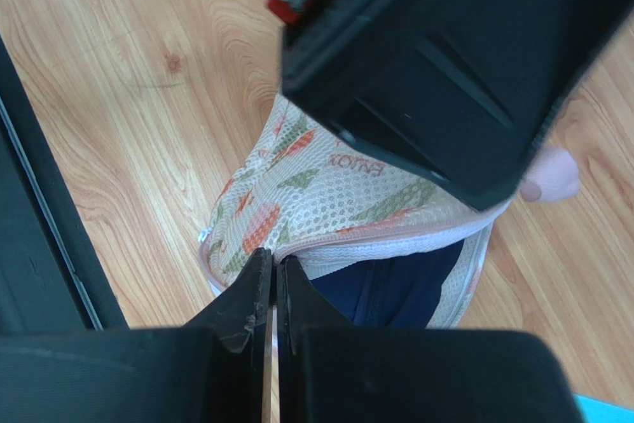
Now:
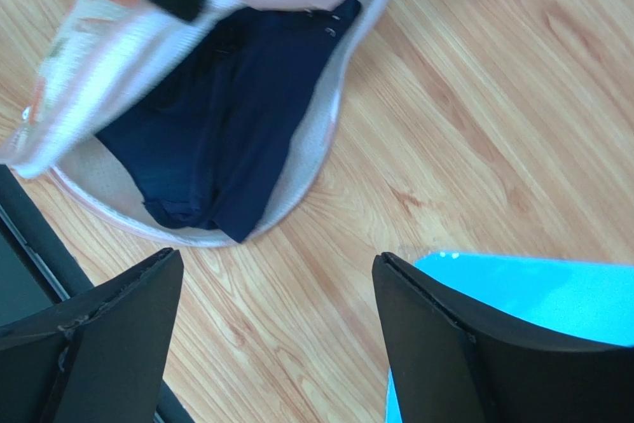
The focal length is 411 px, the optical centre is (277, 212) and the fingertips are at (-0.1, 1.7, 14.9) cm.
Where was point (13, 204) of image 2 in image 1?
[70, 235]
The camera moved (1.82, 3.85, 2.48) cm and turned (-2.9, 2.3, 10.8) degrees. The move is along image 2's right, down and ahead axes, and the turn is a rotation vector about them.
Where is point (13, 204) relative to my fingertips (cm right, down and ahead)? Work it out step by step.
In image 1: (70, 235)
Lens distortion: small
Corrected for the turn = (70, 235) rotated by (2.9, -2.3, -10.8) degrees = (56, 255)
Shift in y = 255 - 204 = 51 px
Pixels from centre = 255 - 212 = 43 px
Depth = (focal length * move down - pixels from centre * move ahead) / shift = (411 * 3.85 - 43 * 2.48) / 51 = (1582.35 - 106.64) / 51 = 1475.71 / 51 = 28.9 cm
Right of the camera ≈ -18.8 cm
Down from the camera ≈ -0.6 cm
From the fingertips = (right, down, depth) - fingertips = (-18.8, -0.6, 28.9) - (-0.1, 1.7, 14.9) = (-18.7, -2.3, 14.0) cm
Between the fingers? no
